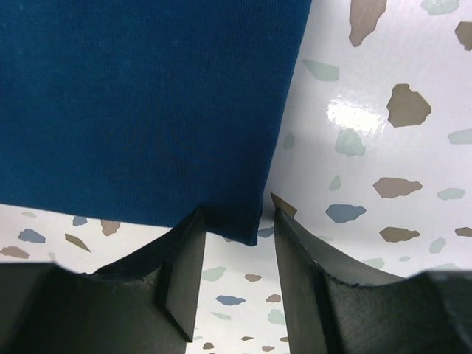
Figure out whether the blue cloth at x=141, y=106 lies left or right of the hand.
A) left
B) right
A
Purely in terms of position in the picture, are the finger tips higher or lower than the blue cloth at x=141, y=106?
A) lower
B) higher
A
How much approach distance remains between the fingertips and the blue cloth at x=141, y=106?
17 mm
